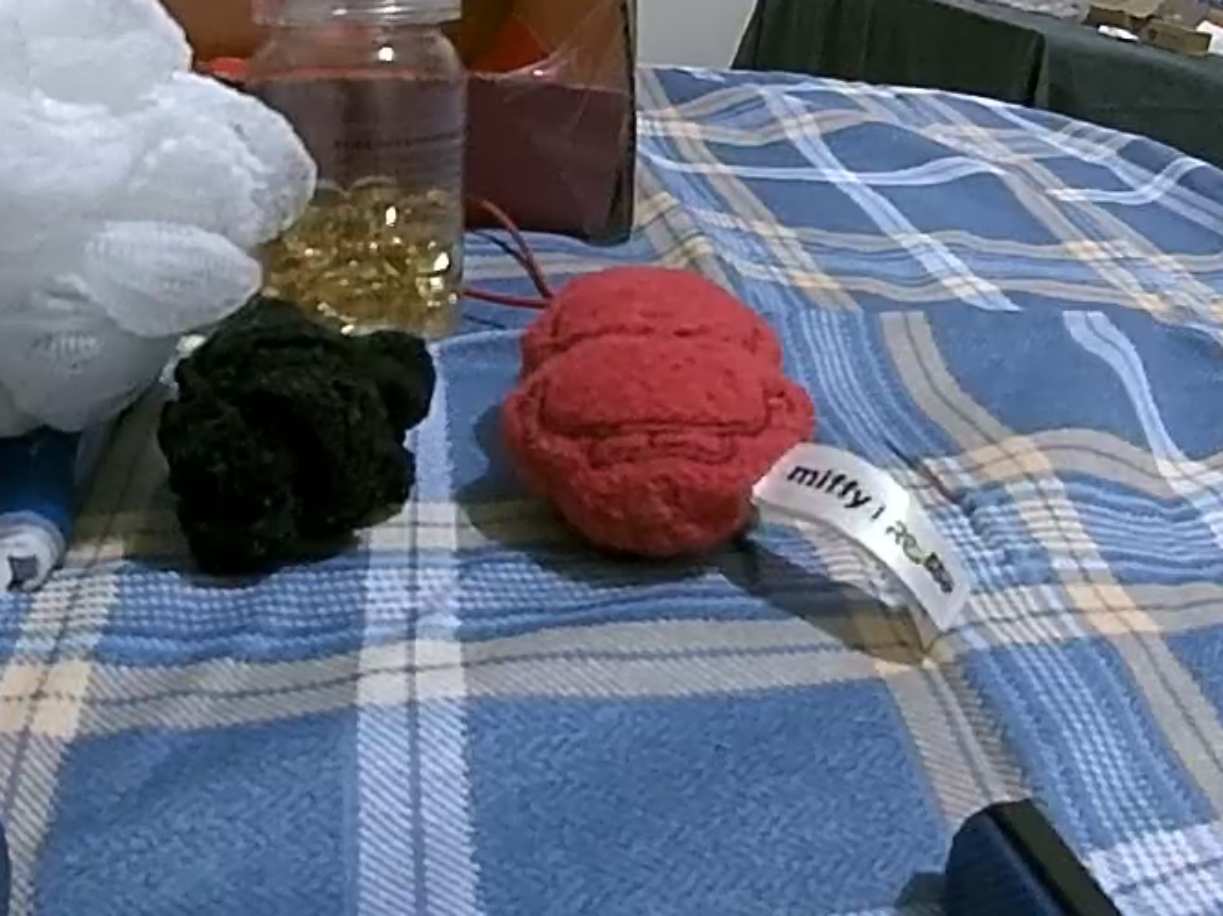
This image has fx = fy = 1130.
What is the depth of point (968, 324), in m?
0.222
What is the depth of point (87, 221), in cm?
12.8
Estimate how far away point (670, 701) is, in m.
0.132
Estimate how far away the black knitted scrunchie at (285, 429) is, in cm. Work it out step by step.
True size: about 3.5 cm
Edges: (260, 570), (316, 318)
Size in pixels = sqrt((316 - 260)^2 + (570 - 318)^2) = 258 px
Distance from the camera = focal length * true size / size in pixels = 1130 * 3.5 / 258 = 15.3 cm
